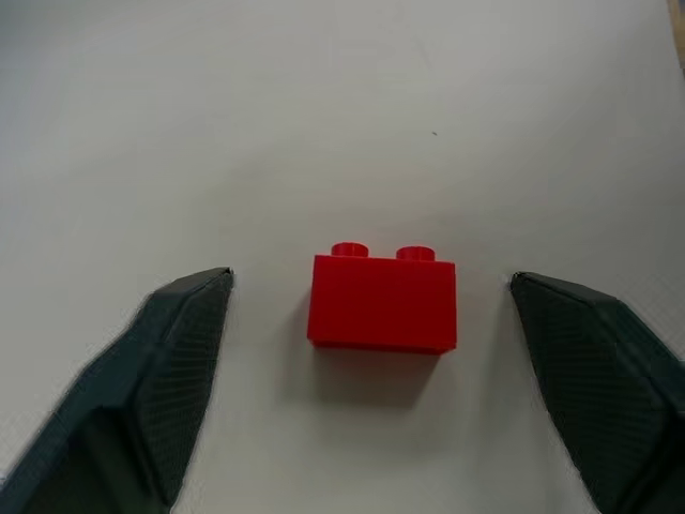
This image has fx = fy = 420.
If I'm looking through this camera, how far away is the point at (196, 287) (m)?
around 0.081 metres

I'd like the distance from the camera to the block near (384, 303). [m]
around 0.084 metres

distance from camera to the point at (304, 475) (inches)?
around 3.5 inches

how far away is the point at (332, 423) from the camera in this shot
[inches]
around 3.7 inches

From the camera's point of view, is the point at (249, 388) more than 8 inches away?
nope

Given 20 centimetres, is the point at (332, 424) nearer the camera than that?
yep

